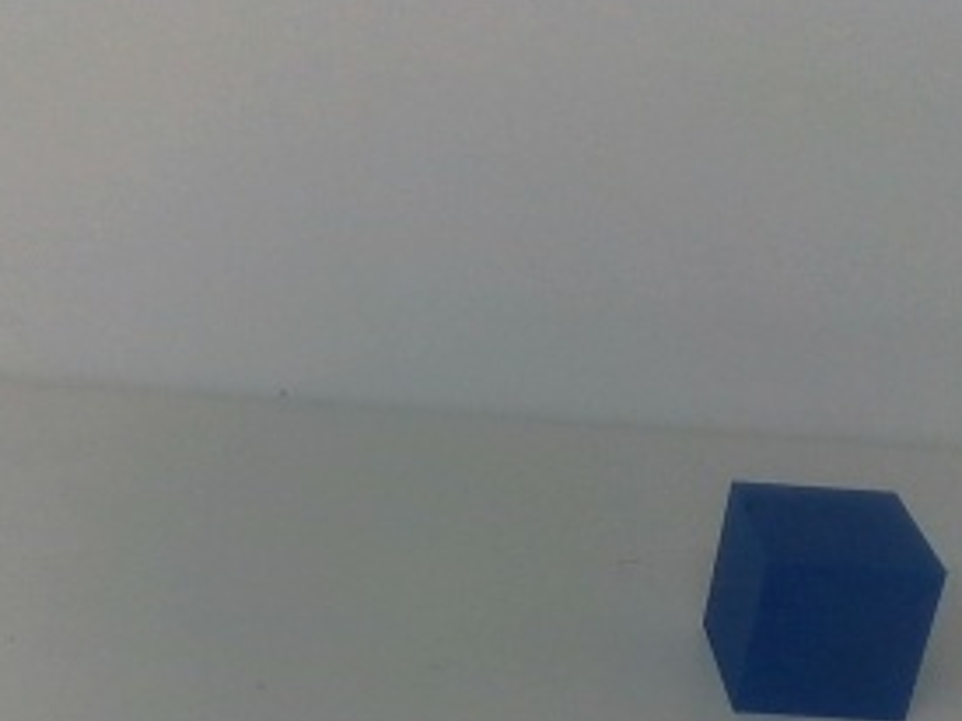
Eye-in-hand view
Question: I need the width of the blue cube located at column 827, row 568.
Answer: 6.4 cm

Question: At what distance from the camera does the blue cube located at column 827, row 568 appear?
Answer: 43.6 cm

